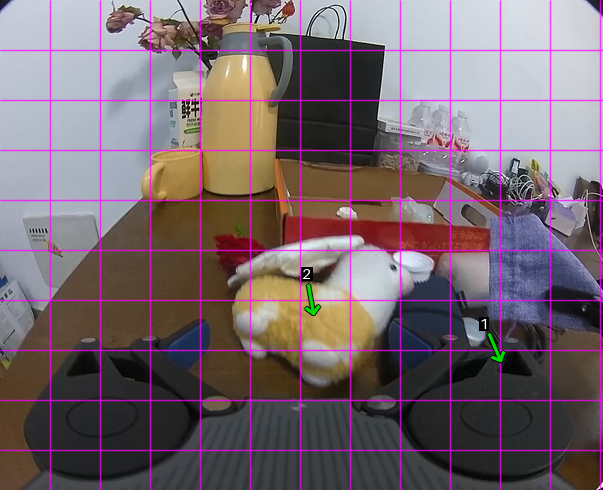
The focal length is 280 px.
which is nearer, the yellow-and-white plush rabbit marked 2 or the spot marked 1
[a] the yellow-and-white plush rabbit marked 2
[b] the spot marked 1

[b]

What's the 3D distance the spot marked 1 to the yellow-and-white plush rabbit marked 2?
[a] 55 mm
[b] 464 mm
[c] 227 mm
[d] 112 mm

[d]

